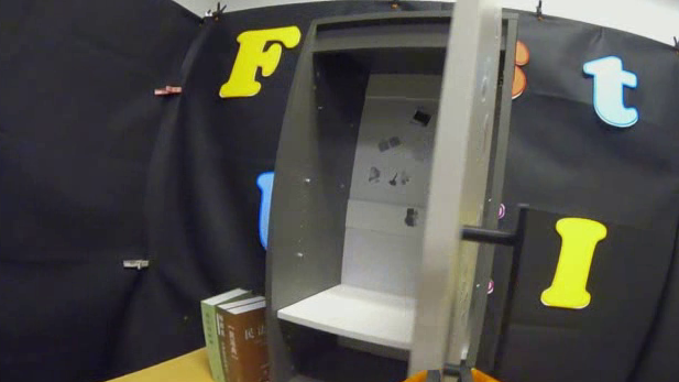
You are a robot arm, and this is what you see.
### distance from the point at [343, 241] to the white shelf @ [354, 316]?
10.8 inches.

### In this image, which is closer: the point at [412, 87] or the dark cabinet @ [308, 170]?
The dark cabinet @ [308, 170].

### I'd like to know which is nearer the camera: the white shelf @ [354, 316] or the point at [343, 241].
The white shelf @ [354, 316].

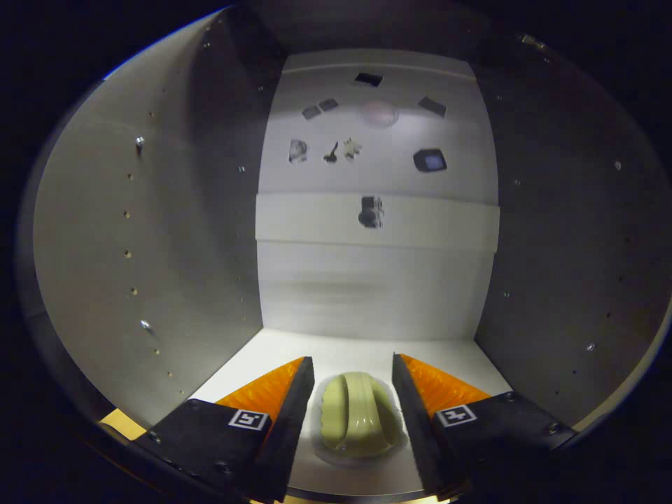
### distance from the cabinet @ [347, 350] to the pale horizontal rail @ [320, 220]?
8.2 inches.

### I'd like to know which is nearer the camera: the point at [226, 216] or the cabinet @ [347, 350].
The point at [226, 216].

